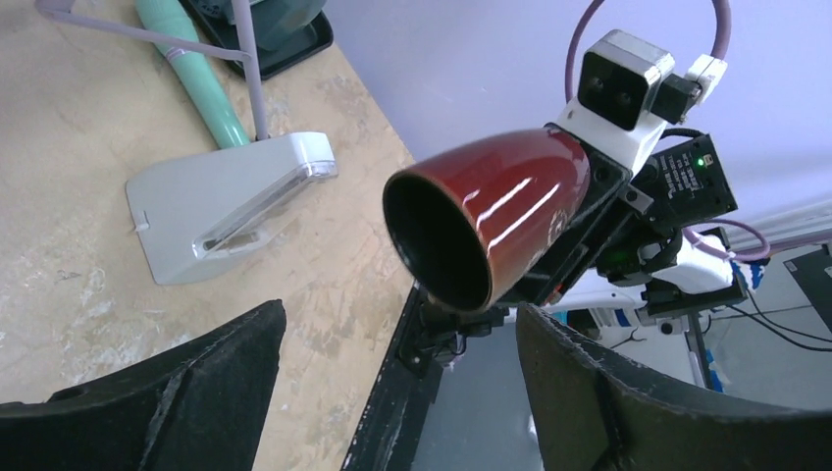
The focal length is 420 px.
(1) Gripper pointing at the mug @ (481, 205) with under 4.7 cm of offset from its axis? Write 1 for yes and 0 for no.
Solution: 1
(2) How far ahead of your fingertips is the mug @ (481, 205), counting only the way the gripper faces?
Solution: Roughly 2.8 cm ahead of the tips.
